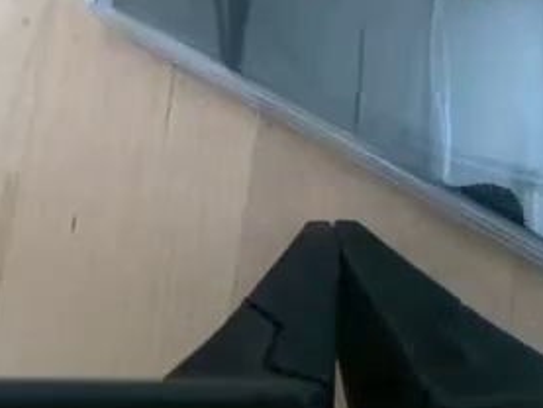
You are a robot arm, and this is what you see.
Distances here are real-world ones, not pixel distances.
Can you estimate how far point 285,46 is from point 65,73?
0.040 metres
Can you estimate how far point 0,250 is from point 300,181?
0.055 metres
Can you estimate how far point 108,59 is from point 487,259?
0.071 metres
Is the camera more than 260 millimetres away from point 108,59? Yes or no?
no
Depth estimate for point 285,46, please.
0.104 metres
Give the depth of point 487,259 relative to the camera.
0.096 metres
